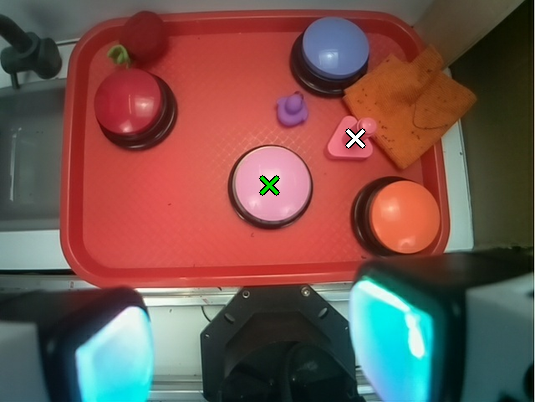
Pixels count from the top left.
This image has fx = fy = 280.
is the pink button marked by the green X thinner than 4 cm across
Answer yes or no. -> no
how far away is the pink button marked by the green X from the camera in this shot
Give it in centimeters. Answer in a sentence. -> I'd say 26.4 cm.
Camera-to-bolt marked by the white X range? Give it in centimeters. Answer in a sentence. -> The camera is 26.2 cm from the bolt marked by the white X.
